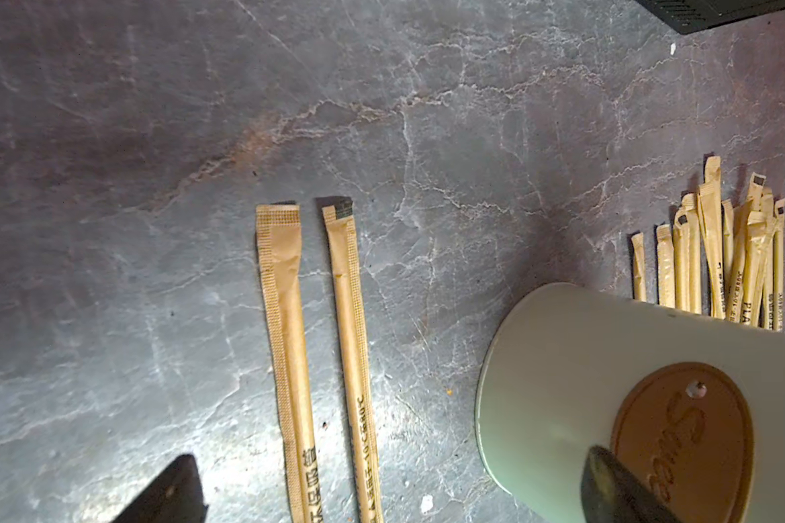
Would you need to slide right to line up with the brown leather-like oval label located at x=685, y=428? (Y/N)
Y

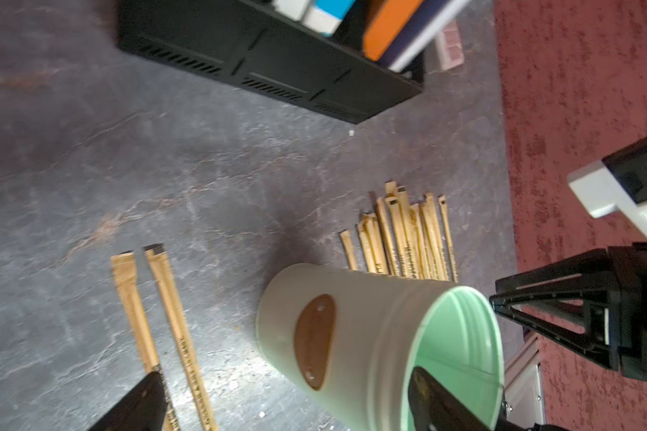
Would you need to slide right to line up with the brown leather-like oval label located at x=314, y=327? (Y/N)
Y

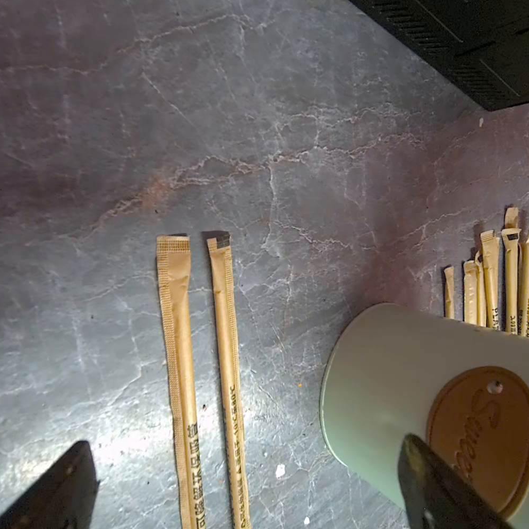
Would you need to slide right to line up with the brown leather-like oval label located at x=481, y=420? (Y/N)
Y

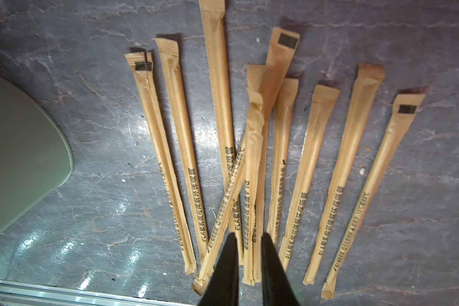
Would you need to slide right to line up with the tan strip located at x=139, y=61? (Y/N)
N

